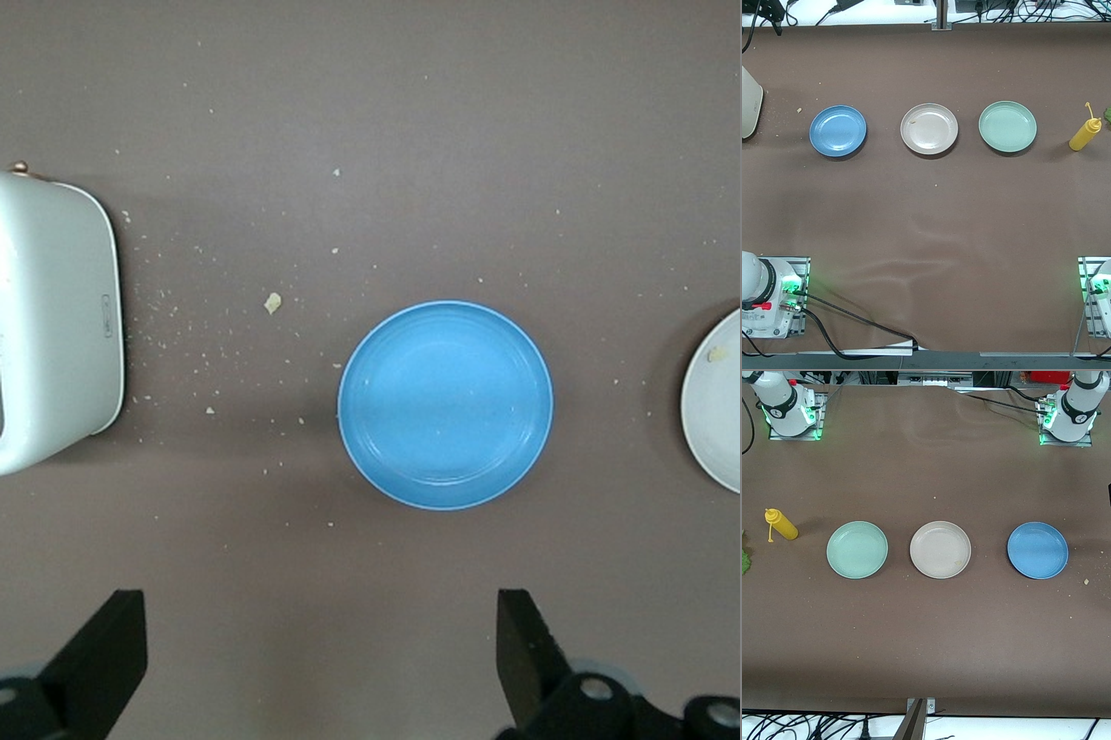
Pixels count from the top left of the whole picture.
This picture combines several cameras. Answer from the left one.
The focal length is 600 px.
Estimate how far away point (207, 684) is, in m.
0.631
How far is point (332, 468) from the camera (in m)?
0.589
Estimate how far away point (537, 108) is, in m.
0.530
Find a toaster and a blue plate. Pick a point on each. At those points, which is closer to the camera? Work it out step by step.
Toaster: pixel (48, 338), depth ≈ 43.0 cm
Blue plate: pixel (446, 402), depth ≈ 57.1 cm
Depths: 43.0 < 57.1
Closer: toaster
